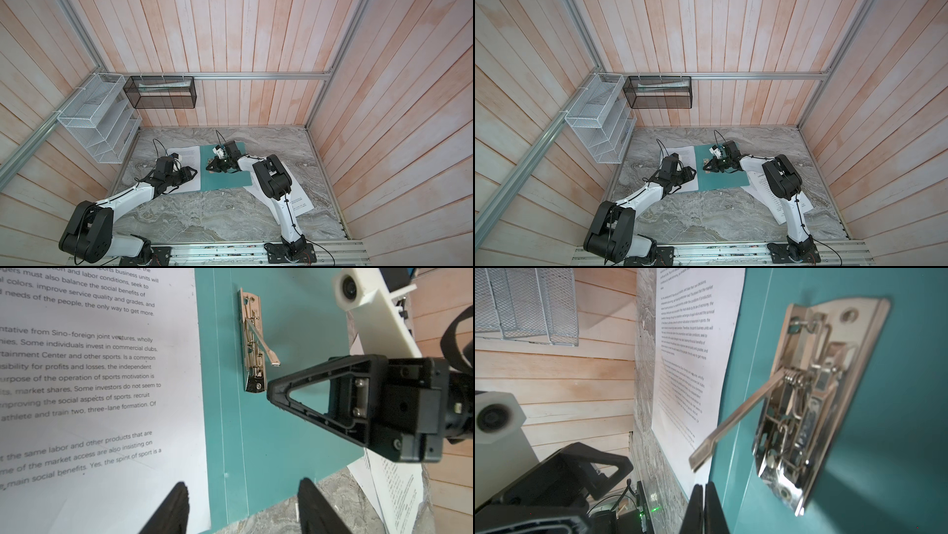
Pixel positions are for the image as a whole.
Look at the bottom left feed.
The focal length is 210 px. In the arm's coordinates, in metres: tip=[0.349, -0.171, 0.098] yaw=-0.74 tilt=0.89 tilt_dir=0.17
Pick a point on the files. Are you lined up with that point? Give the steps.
Files: pixel (77, 339)
Going straight down, the gripper lands at: (172, 460)
Gap right in the picture ~ -0.066 m
Gap up in the picture ~ 0.075 m
Picture right, in the arm's axes = (cos(yaw), sin(yaw)) = (cos(-0.74), sin(-0.74)) = (0.738, -0.674)
Picture up, in the arm's axes = (-sin(yaw), cos(yaw)) = (0.674, 0.738)
Move = gap right * picture right + gap up * picture up = -0.066 * (0.738, -0.674) + 0.075 * (0.674, 0.738) = (0.002, 0.100) m
New position = tip + move = (0.349, -0.171) + (0.002, 0.100) = (0.351, -0.071) m
Length of the move = sqrt(0.002**2 + 0.100**2) = 0.100 m
Lined up (within 0.02 m)? 0.100 >= 0.02, so no
